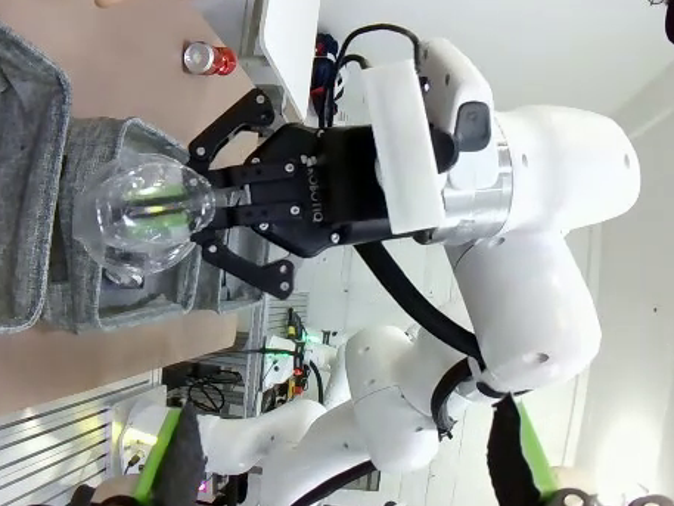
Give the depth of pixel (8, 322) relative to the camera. Somewhere near 0.373 m.
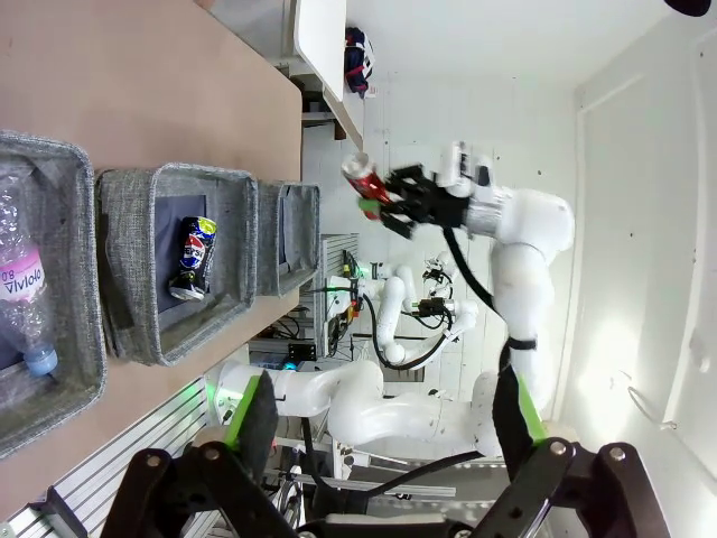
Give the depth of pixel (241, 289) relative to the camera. Somewhere near 0.651 m.
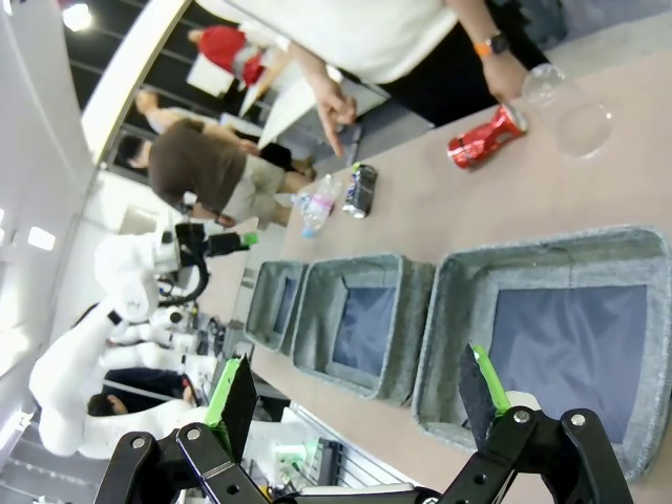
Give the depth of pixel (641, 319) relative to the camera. Somewhere near 0.289 m.
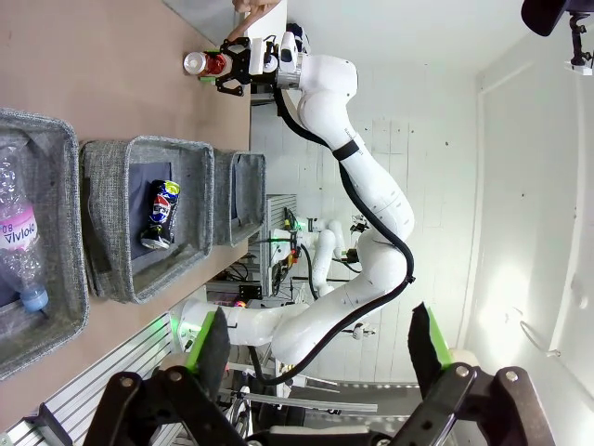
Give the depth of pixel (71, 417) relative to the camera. Somewhere near 0.464 m.
